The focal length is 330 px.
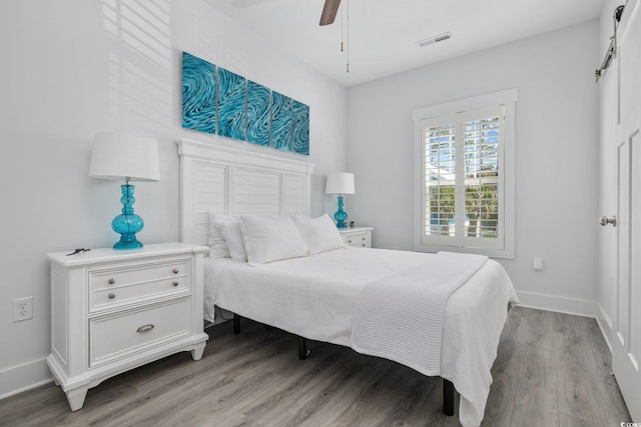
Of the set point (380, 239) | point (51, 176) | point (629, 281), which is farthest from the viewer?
point (380, 239)

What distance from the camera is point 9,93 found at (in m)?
1.87

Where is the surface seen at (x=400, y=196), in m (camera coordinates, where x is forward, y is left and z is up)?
(4.34, -1.05, 0.23)

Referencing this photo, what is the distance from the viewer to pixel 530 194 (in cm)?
345

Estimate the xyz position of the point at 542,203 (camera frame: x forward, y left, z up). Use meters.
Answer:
(3.39, -2.30, 0.10)

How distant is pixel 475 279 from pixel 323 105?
10.3 feet

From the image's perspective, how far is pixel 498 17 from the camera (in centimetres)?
310

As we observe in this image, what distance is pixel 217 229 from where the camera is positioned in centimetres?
282

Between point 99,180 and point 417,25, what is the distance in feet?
10.2

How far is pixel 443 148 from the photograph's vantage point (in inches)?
155

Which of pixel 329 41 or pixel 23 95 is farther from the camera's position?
pixel 329 41

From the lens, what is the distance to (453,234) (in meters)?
3.86

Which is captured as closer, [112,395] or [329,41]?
[112,395]

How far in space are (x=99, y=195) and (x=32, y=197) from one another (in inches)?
13.8

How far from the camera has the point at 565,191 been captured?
10.8 ft

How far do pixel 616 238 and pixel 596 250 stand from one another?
1597 millimetres

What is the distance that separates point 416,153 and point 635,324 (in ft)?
9.65

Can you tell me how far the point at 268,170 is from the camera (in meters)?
3.45

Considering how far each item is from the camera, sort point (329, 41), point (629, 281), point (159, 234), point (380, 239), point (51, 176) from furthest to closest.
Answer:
point (380, 239) → point (329, 41) → point (159, 234) → point (51, 176) → point (629, 281)

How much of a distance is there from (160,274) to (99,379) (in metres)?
0.62

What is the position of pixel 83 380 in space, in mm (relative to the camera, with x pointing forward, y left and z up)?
(1696, 1225, -865)

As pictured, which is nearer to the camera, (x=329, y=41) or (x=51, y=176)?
(x=51, y=176)

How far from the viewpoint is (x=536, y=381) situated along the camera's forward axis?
1.97 metres
